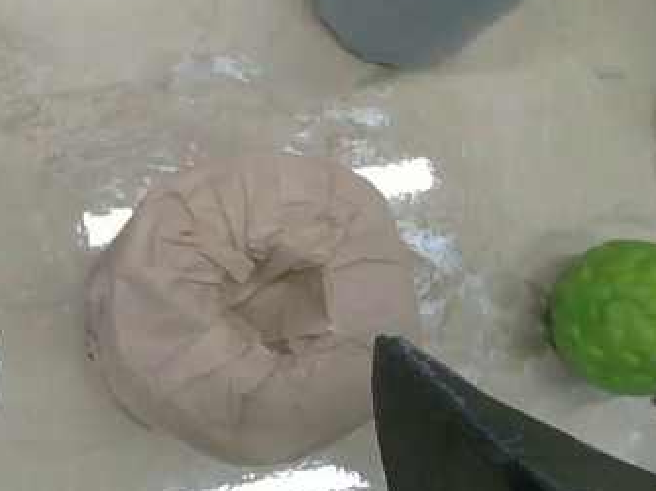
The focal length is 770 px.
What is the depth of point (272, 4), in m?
0.383
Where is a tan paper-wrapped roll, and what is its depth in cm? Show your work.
Pixel: (242, 297)
Edge pixels: (176, 436), (339, 165)
Size in the image = √((339 − 176)² + (436 − 165)²) = 316 px
True size ≈ 10.5 cm
Depth = focal length × true size ÷ size in the image = 770 × 10.5 ÷ 316 = 25.6 cm
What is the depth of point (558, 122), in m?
0.405
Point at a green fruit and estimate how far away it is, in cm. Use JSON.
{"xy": [639, 313], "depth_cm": 33.2}
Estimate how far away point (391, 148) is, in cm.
38.5
